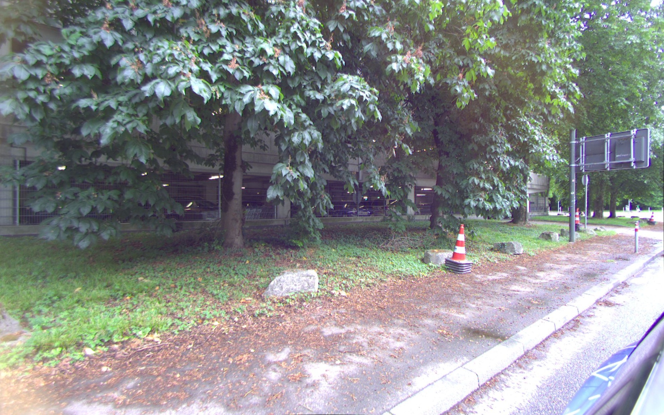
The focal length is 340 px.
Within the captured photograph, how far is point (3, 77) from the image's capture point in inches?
124

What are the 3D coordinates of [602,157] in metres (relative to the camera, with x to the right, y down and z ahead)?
(10.30, -1.67, 12.87)

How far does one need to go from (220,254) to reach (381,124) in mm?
3724

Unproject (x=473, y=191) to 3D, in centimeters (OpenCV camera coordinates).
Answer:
(356, -28, 834)

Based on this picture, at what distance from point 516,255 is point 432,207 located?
3.60 m

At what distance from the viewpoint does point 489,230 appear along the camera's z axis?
14179 mm

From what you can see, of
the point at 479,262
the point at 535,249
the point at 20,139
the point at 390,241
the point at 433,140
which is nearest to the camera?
the point at 20,139

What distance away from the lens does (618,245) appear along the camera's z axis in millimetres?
12027

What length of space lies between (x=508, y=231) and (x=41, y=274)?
1557 centimetres

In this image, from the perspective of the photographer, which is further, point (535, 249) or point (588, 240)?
point (588, 240)

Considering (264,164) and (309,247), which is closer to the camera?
(309,247)

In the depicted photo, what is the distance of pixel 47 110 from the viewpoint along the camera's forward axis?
4103mm

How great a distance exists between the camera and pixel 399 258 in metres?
7.66

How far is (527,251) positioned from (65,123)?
10.7 m

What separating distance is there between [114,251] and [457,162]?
795cm

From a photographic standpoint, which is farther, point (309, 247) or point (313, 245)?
point (313, 245)

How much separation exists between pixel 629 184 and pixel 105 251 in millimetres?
43763

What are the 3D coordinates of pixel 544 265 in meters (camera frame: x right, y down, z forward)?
(4.91, 1.36, 7.79)

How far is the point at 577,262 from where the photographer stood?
328 inches

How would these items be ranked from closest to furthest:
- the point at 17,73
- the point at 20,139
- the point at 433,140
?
the point at 17,73 < the point at 20,139 < the point at 433,140

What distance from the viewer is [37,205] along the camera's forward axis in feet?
13.5

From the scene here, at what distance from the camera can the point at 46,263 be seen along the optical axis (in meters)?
5.18

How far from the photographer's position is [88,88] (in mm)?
3507
